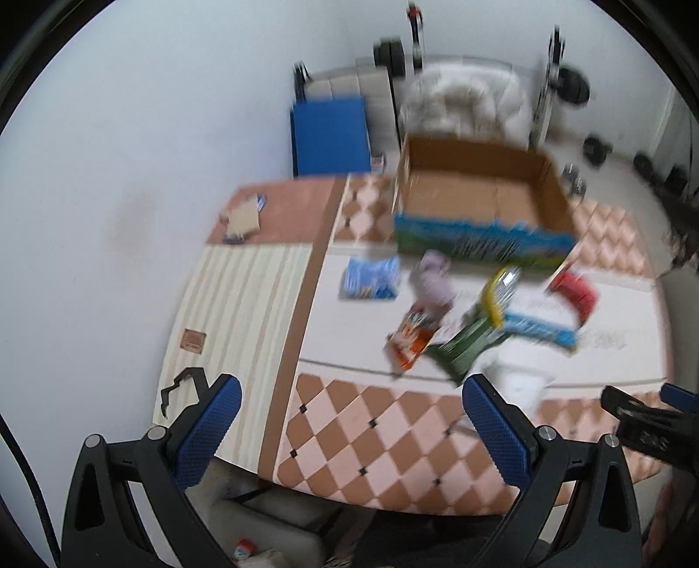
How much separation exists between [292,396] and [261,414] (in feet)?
0.249

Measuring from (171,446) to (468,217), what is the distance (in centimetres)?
60.9

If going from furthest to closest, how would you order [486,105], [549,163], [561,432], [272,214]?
[486,105]
[272,214]
[549,163]
[561,432]

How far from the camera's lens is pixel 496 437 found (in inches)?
3.15

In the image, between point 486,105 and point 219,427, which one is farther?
point 486,105

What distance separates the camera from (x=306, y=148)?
99.1 centimetres

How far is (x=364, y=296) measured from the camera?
499mm

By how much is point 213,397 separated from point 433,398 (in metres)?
0.389

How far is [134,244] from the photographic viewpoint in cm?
43.6

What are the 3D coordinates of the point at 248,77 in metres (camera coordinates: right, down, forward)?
(-0.359, -0.760, 0.638)

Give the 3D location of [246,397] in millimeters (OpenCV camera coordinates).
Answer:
(-208, 199, 467)

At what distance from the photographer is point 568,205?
0.350 meters

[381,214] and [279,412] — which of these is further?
[381,214]

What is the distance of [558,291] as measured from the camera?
41.8 centimetres

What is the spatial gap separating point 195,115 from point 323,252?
0.542 metres

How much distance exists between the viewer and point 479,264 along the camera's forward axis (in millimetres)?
467

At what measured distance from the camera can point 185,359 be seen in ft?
1.726

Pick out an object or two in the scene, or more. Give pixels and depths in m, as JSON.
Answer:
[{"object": "black clip", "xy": [194, 372], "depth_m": 0.499}, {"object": "blue panel", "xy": [330, 136], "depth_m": 0.966}, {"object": "open cardboard box", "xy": [480, 195], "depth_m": 0.550}, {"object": "small brown tag", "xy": [194, 339], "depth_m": 0.545}, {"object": "blue packet", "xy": [371, 278], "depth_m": 0.493}, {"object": "white cushion", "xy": [462, 101], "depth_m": 0.806}]
